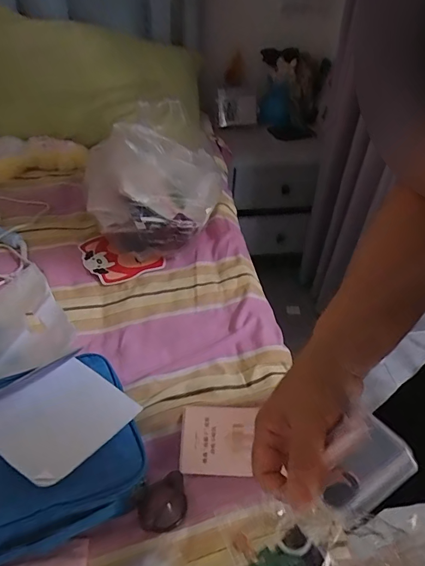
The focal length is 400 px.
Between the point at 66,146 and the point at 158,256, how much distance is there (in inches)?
19.45

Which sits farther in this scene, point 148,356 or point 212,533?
point 148,356

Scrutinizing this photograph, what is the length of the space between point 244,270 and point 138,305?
9.01 inches

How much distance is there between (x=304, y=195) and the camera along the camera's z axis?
143.3 cm

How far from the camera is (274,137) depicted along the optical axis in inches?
54.18

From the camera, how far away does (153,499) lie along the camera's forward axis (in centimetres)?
49.4

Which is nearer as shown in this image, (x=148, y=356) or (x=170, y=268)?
(x=148, y=356)

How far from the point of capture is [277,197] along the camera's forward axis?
55.35 inches

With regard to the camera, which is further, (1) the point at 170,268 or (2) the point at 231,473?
(1) the point at 170,268

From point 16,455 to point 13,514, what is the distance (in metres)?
0.056

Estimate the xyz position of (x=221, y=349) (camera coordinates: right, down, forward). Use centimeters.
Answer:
(1.5, 11.4, 68.5)

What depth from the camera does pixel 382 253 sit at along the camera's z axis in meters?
0.343

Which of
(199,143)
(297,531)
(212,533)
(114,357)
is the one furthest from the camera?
(199,143)

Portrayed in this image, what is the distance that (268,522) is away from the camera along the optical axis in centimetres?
49.6

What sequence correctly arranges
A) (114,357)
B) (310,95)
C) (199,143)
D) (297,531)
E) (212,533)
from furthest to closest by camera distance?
(310,95) > (199,143) > (114,357) > (212,533) > (297,531)

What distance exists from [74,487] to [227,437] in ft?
0.694

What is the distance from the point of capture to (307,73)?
138.5cm

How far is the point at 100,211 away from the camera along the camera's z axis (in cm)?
80.8

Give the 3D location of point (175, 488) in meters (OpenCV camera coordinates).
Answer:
(-0.047, 0.260, 0.507)

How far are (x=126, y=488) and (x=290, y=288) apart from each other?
1.212 metres

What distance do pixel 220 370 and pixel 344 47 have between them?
90.2cm

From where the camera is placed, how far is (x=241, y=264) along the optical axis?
847mm

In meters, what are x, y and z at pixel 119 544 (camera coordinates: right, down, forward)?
(-0.112, 0.313, 0.479)
